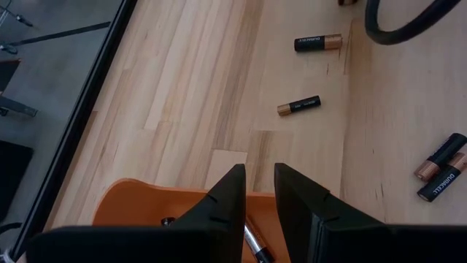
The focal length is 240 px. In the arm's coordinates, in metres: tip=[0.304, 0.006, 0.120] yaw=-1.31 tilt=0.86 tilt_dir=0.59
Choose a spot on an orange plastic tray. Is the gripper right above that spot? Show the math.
Orange plastic tray: pixel (139, 204)
Going straight down, the gripper lands at: (295, 210)
Gap right in the picture ~ -0.139 m
Gap up in the picture ~ 0.007 m
Picture right, in the arm's axes = (cos(yaw), sin(yaw)) = (cos(-1.31), sin(-1.31)) = (0.258, -0.966)
Picture up, in the arm's axes = (-sin(yaw), cos(yaw)) = (0.966, 0.258)
Move = gap right * picture right + gap up * picture up = -0.139 * (0.258, -0.966) + 0.007 * (0.966, 0.258) = (-0.029, 0.136) m
Target = tip + move = (0.304, 0.006) + (-0.029, 0.136) = (0.275, 0.142) m
Length of the move = sqrt((-0.029)**2 + 0.136**2) = 0.139 m
Lined up (within 0.02 m)? 0.139 >= 0.02, so no
